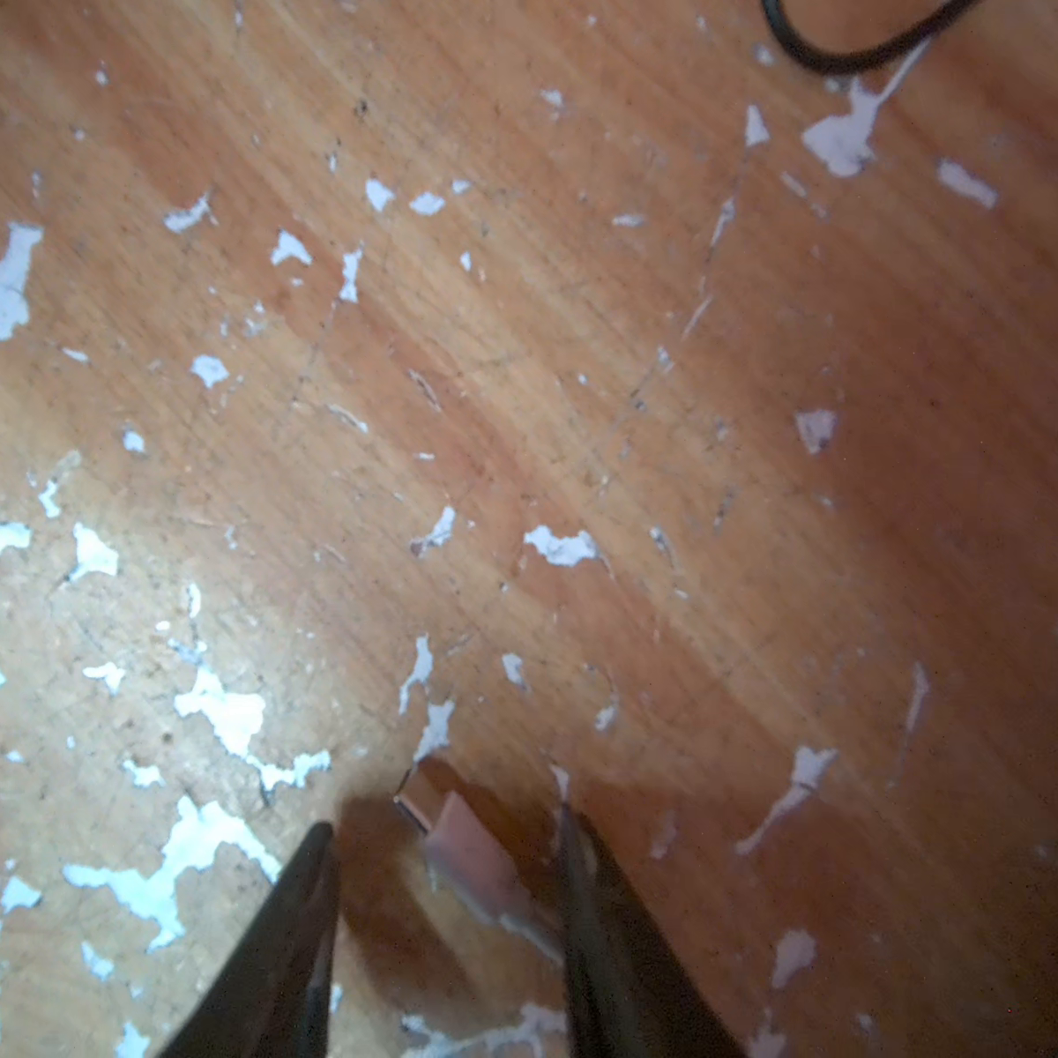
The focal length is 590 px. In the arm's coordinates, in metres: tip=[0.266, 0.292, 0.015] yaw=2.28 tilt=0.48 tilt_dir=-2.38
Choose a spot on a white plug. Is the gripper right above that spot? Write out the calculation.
White plug: at (462, 844)
Going straight down, the gripper lands at: (455, 842)
Error right in the picture ≈ 0.001 m
Error up in the picture ≈ -0.001 m
Picture right, in the arm's axes = (cos(yaw), sin(yaw)) = (cos(2.28), sin(2.28)) = (-0.651, 0.759)
Picture up, in the arm's axes = (-sin(yaw), cos(yaw)) = (-0.759, -0.651)
Move = error right * picture right + error up * picture up = 0.001 * (-0.651, 0.759) + (-0.001) * (-0.759, -0.651) = (0.000, 0.001) m
Goal = tip + move = (0.266, 0.292) + (0.000, 0.001) = (0.266, 0.293) m
Distance to move = sqrt(0.000^2 + 0.001^2) = 0.001 m
Lined up (within 0.02 m)? 0.001 < 0.02, so yes
